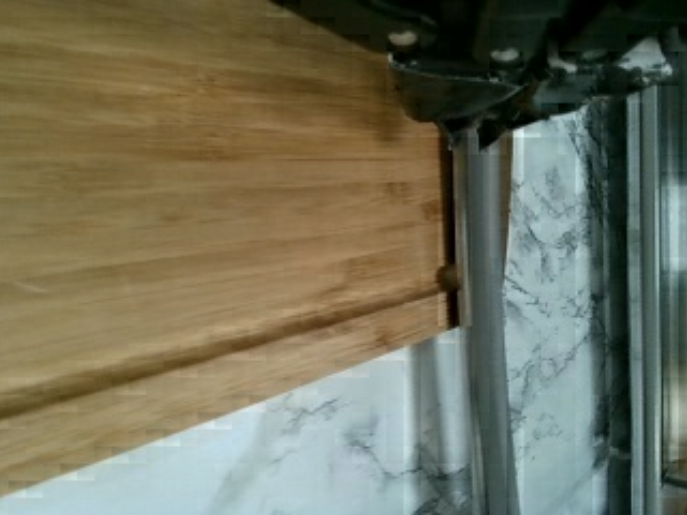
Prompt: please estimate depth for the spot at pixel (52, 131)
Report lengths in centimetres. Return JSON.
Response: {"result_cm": 13.0}

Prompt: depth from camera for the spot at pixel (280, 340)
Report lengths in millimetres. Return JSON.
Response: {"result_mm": 177}

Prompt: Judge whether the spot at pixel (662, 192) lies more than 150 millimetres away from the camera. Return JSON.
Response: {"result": true}

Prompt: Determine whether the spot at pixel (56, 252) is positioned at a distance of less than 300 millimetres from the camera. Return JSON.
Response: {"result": true}

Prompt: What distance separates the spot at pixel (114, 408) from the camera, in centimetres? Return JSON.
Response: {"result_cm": 14.3}

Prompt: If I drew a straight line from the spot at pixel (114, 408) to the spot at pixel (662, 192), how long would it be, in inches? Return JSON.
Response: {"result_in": 12.6}

